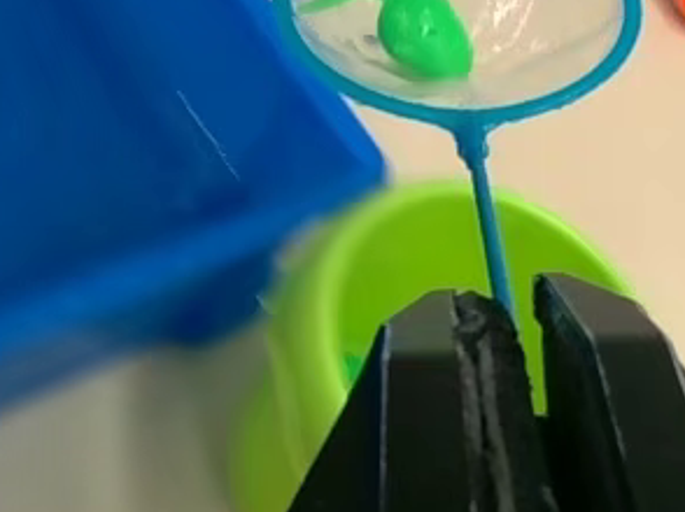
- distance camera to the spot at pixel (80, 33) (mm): 332
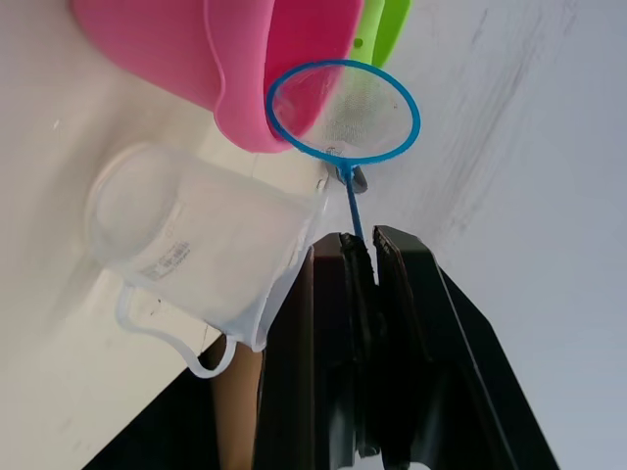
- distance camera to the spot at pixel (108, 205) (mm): 240
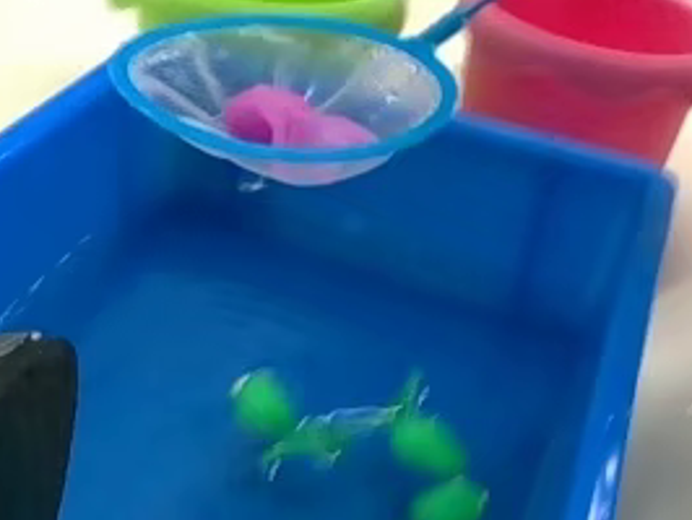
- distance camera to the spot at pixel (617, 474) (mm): 225
